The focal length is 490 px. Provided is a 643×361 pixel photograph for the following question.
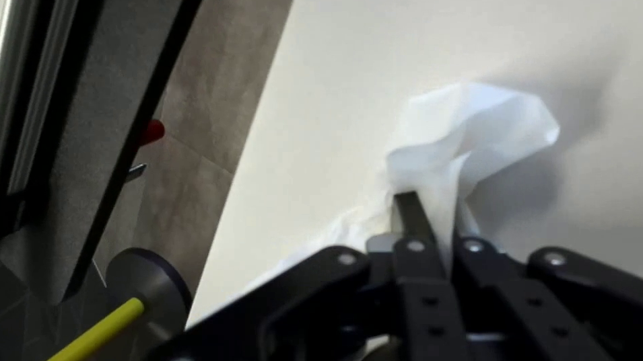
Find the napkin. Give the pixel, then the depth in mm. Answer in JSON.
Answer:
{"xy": [479, 128], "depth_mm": 152}

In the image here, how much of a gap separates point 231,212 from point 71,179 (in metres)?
0.158

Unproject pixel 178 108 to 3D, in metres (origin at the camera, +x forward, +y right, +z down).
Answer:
(1.412, -0.409, -0.207)

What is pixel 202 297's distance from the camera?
23.8 cm

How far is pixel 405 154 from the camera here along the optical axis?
160 millimetres

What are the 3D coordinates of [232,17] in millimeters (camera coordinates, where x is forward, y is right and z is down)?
(1232, -223, -409)

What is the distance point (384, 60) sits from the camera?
15.9 cm

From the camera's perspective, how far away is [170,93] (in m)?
1.409

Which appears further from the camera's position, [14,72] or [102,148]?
[102,148]

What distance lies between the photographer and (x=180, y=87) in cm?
138.3

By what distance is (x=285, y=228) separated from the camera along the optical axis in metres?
0.201

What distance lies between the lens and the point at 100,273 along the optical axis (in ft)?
6.321

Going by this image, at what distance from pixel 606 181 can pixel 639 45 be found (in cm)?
3.9

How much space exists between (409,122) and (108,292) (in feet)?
6.540

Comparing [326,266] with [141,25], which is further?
[141,25]

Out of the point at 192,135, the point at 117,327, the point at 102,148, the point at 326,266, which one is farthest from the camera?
the point at 117,327

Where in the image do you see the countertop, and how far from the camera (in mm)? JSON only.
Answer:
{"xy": [361, 27], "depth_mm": 158}

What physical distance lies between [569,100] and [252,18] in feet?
3.807

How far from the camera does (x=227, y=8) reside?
1231 millimetres
